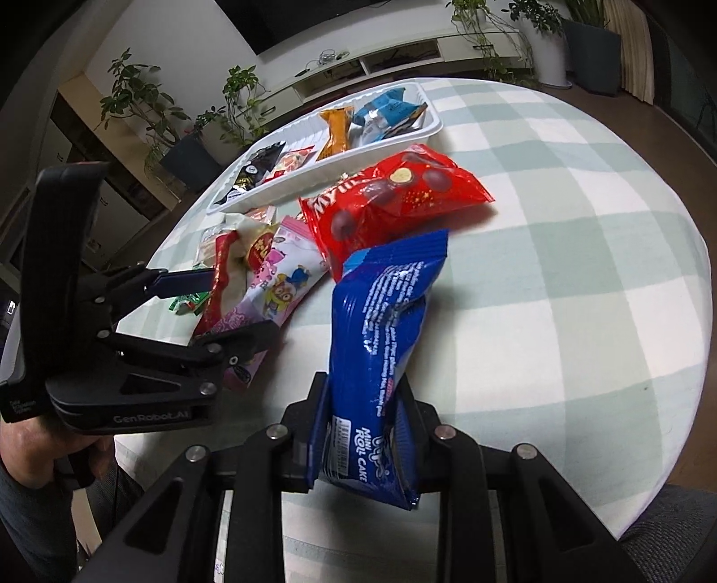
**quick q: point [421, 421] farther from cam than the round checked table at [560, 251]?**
no

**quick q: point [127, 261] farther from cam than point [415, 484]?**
yes

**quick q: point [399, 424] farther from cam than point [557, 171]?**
no

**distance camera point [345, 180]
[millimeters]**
That's 148 millimeters.

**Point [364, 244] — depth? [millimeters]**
The depth is 150 millimeters.

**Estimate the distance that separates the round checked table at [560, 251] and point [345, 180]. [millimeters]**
My estimate is 132 millimeters.

